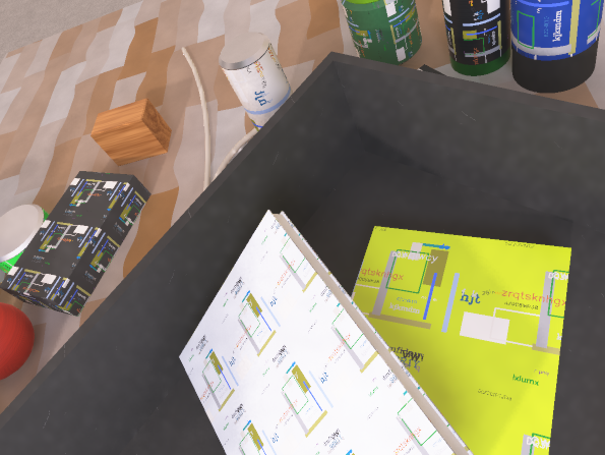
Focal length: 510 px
Give me the range from the camera to the box at pixel (77, 241). (Unit: inches) Number only.
=> 21.7
Depth of the can at pixel (12, 235) minus depth of the spot at (184, 319)? (Unit: inches) Number only.
=> 6.9
Roughly how far is the box at pixel (77, 241) from the can at pixel (12, 235) in the actual scene? (Unit: inches) Number only.
=> 4.4
Estimate how far from the lens the spot at (309, 257) is. (Unit: inches) Number only.
=> 12.7
What is the direct line distance between the spot at (123, 127) and the block at pixel (131, 132)? (Unit: inches) Number only.
=> 0.4
distance camera the block at pixel (131, 132)
(Unit: inches) Number only.
=> 24.5
What's the range from the camera to the spot at (488, 232)? (Unit: inches) Number only.
=> 16.9
